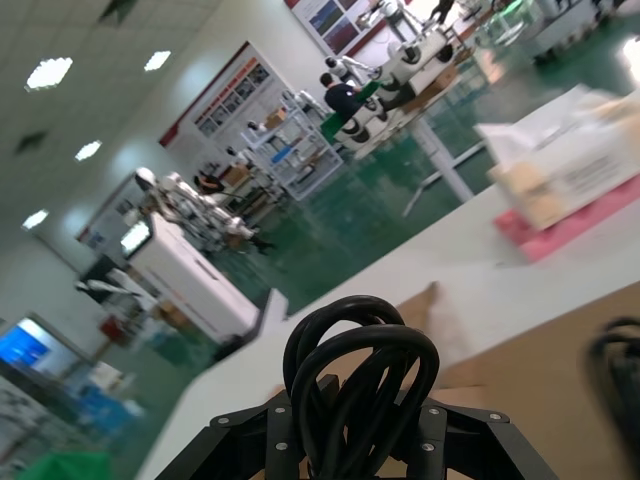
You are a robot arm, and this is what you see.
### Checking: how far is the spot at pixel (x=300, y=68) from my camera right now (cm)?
694.5 centimetres

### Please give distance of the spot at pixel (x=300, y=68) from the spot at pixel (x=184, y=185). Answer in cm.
505.5 centimetres

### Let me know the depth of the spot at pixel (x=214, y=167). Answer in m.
7.587 metres

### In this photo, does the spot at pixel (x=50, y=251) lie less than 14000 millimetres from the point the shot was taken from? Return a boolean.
true

